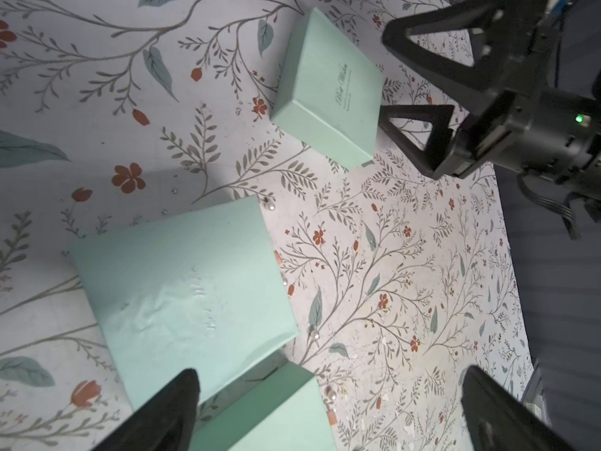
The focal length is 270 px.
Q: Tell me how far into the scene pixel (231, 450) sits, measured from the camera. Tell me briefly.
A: Pixel (231, 450) is at a depth of 0.149 metres.
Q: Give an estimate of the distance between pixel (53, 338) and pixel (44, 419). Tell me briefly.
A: Pixel (53, 338) and pixel (44, 419) sit about 0.035 metres from each other.
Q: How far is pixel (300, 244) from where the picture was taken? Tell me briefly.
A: In camera coordinates, pixel (300, 244) has a depth of 0.232 metres.
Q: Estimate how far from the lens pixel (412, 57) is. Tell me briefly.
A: The camera's distance to pixel (412, 57) comes out to 0.155 metres.
